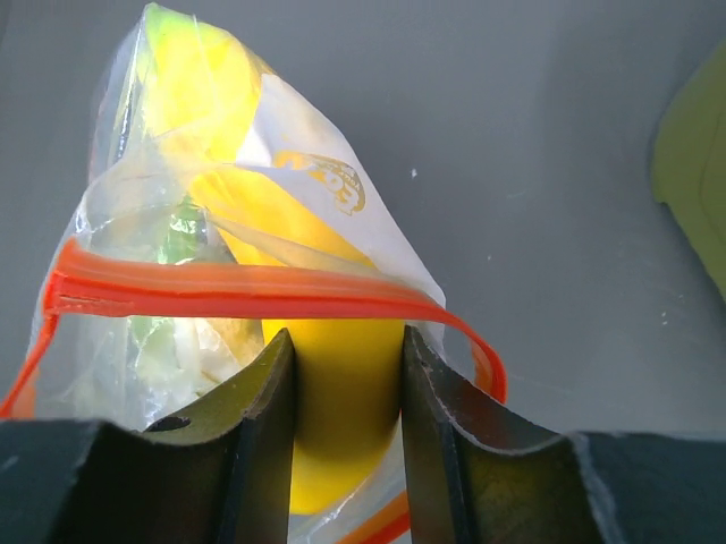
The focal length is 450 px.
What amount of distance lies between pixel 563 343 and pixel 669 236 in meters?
0.093

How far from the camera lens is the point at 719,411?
0.840 ft

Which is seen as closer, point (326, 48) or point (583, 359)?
point (583, 359)

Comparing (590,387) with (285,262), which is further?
(590,387)

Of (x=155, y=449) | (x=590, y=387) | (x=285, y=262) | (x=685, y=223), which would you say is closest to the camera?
(x=155, y=449)

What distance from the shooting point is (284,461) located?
0.102 meters

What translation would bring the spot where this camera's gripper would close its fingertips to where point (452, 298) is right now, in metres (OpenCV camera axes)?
(0.063, -0.005, 0.145)

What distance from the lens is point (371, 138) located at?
319 millimetres

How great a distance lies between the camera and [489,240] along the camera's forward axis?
11.58 inches

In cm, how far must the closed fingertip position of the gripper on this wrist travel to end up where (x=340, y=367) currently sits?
2.7

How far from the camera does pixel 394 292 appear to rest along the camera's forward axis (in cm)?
12.5

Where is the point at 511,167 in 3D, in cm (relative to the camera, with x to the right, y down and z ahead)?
(9.9, -7.3, 29.7)

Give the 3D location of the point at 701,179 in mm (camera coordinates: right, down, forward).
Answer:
(163, -46, 212)

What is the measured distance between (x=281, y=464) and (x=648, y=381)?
0.254 metres

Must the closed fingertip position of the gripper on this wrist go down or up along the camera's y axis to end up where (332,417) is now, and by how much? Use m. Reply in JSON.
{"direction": "down", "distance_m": 0.020}

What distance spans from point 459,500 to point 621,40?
33.8cm

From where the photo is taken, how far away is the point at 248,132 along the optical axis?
142mm

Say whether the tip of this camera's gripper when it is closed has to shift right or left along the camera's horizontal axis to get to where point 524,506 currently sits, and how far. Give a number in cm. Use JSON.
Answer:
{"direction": "right", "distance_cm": 2.1}

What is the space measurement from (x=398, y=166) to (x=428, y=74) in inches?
2.78

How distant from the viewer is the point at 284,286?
0.412 feet

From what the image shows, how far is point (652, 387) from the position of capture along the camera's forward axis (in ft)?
0.868

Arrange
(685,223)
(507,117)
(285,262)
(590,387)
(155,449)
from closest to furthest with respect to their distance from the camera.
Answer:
(155,449)
(285,262)
(685,223)
(590,387)
(507,117)

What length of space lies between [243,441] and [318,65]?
12.77 inches

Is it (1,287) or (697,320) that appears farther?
(1,287)

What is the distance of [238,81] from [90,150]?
0.285 m

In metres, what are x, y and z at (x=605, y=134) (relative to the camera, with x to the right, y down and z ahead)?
(0.158, -0.093, 0.288)

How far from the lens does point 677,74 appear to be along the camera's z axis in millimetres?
283
